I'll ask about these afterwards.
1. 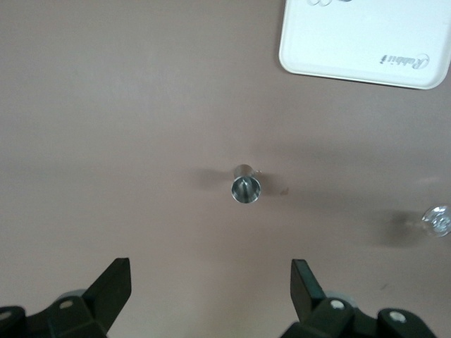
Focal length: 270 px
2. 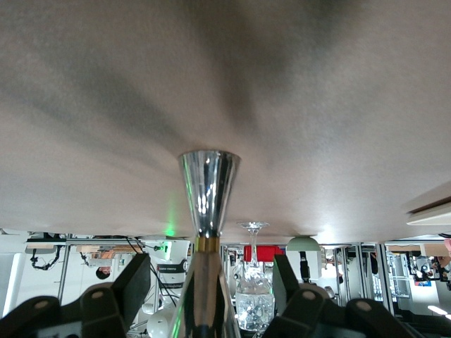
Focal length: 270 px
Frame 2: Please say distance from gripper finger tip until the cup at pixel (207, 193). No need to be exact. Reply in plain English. About 2 inches.
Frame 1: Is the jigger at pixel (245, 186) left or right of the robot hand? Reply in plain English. Hmm, right.
